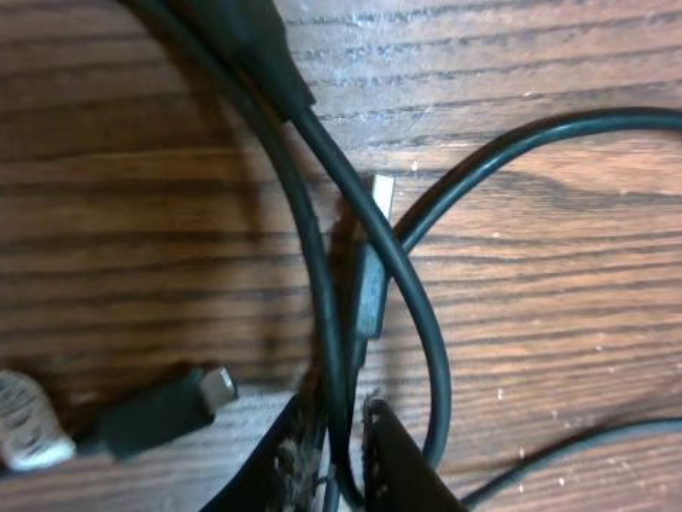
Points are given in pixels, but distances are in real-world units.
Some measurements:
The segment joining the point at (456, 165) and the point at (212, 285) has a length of 0.06 metres.
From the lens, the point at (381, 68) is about 0.09 metres away.
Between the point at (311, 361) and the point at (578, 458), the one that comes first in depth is the point at (311, 361).
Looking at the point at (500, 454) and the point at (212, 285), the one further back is the point at (500, 454).
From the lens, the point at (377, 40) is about 0.09 metres away.
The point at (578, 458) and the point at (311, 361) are 0.09 metres apart.
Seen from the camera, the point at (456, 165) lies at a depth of 0.10 metres.
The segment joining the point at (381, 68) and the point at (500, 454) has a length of 0.10 metres.
